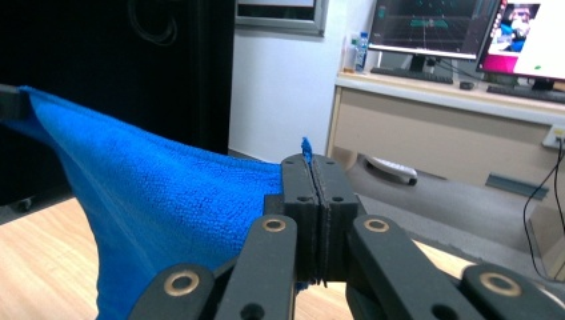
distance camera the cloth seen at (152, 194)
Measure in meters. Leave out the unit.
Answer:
0.108
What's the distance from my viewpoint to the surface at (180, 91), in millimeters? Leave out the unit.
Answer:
1565
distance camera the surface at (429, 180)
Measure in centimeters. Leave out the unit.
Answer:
204.3
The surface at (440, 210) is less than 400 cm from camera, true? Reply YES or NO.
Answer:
YES
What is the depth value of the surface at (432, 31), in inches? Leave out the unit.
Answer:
54.6
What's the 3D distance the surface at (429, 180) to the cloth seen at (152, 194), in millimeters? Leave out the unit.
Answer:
2227
